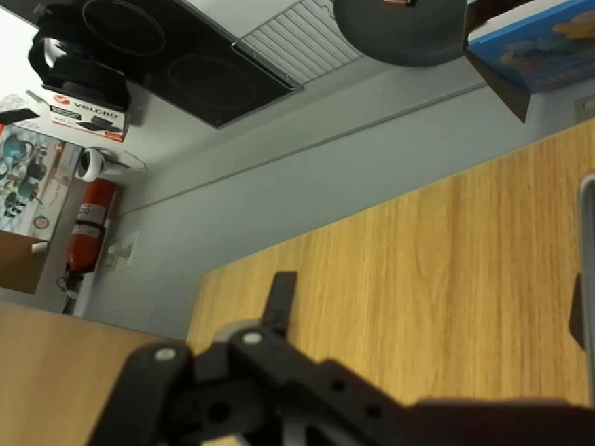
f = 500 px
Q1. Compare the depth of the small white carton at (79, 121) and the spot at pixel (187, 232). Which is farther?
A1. The spot at pixel (187, 232).

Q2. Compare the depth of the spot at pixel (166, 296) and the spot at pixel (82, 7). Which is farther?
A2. The spot at pixel (166, 296).

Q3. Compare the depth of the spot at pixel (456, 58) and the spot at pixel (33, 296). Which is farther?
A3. The spot at pixel (33, 296).

